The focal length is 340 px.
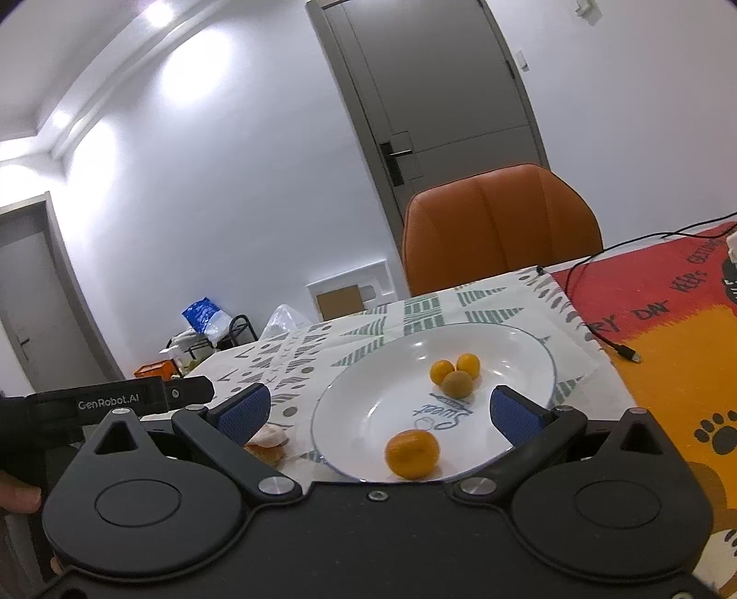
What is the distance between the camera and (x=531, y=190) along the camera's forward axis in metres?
0.739

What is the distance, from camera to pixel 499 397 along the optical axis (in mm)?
120

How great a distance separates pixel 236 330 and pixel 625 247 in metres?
1.979

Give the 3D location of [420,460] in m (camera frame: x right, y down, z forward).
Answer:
(0.028, 0.105, 0.214)

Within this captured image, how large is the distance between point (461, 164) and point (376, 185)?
1.458 feet

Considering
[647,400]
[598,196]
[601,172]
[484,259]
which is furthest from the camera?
[598,196]

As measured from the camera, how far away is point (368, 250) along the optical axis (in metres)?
1.801

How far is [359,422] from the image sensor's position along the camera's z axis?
0.994ft

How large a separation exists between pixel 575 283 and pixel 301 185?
157.2 centimetres

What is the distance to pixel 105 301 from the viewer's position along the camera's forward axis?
219.7 centimetres

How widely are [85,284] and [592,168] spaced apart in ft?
11.041

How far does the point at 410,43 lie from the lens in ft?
4.501

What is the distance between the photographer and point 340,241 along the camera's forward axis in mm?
1803

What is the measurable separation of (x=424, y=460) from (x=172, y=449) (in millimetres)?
178

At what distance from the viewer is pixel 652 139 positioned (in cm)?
63.1

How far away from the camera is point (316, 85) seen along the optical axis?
1.509 metres

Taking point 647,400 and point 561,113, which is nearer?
point 647,400

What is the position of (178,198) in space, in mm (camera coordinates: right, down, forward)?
(-1250, -661, 1820)

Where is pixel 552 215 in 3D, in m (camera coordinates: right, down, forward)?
(0.412, -0.209, 0.721)

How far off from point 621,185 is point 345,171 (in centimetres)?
128.3

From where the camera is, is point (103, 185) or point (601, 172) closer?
point (601, 172)

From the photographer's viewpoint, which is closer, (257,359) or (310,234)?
(257,359)

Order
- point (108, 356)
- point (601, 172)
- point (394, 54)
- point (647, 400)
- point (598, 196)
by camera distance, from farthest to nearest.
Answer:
point (108, 356), point (394, 54), point (598, 196), point (601, 172), point (647, 400)
